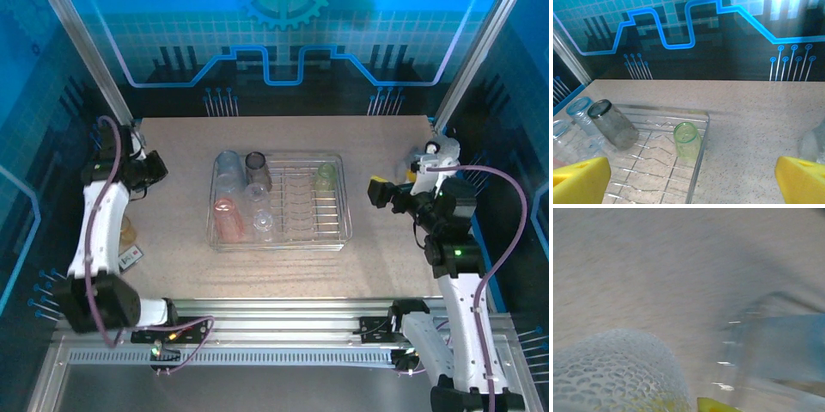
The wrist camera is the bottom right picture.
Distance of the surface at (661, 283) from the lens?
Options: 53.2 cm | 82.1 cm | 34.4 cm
34.4 cm
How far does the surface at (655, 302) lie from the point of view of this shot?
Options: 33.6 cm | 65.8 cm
33.6 cm
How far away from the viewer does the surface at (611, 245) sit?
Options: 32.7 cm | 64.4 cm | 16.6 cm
32.7 cm
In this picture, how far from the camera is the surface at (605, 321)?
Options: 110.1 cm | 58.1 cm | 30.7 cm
30.7 cm
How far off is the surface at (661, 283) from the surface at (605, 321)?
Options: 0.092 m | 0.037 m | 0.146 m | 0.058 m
0.092 m
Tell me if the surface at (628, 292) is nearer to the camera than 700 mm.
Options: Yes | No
Yes
